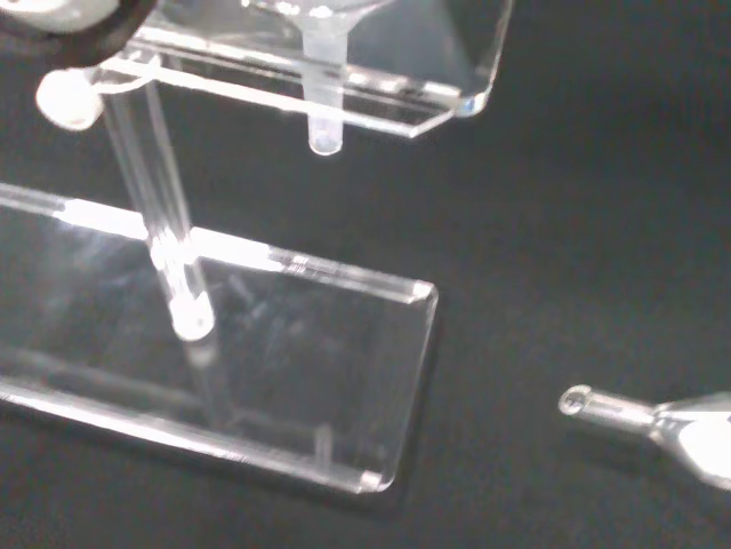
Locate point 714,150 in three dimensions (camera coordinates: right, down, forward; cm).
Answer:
(18.9, -6.9, 38.6)

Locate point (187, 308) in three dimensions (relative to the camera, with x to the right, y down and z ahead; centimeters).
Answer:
(-7.2, 1.3, 27.9)

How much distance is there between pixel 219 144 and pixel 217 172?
1.9 cm

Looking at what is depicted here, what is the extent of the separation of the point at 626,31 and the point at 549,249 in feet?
0.605

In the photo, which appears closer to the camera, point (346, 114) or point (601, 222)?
point (346, 114)

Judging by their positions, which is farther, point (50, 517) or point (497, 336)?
point (497, 336)

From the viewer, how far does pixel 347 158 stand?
369 mm

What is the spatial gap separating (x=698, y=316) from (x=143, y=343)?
250 millimetres

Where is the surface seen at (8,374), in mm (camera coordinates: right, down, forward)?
(-147, 41, 288)

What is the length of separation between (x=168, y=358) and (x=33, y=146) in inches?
5.82

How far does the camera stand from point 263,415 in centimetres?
28.5

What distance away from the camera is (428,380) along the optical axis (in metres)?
0.299

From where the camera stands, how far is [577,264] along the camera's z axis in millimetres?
338

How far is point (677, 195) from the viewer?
14.42 inches

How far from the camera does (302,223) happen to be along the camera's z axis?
13.50 inches

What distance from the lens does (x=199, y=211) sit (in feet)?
1.127

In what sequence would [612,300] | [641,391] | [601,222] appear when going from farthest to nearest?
[601,222], [612,300], [641,391]

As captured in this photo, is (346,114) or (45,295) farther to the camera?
(45,295)

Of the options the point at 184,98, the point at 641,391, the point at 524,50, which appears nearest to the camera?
the point at 641,391

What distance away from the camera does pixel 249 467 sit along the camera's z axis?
10.77 inches

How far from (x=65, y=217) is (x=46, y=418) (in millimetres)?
101

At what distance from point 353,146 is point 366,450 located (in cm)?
16.8

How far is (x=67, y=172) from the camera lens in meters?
0.352
